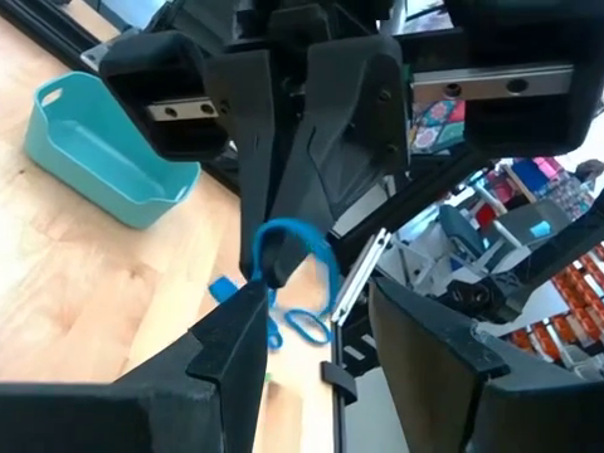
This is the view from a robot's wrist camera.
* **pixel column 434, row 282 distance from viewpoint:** 312 cm
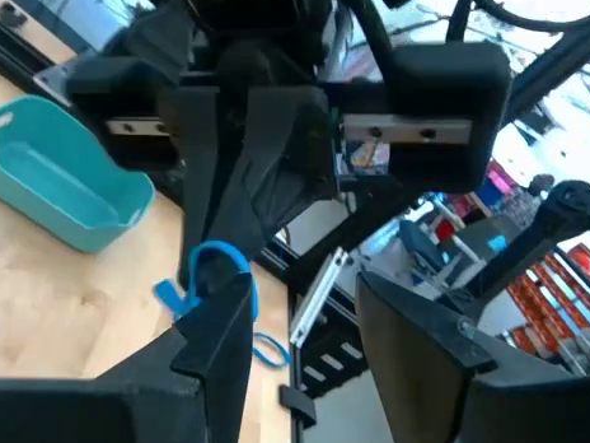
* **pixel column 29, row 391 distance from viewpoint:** 3 cm
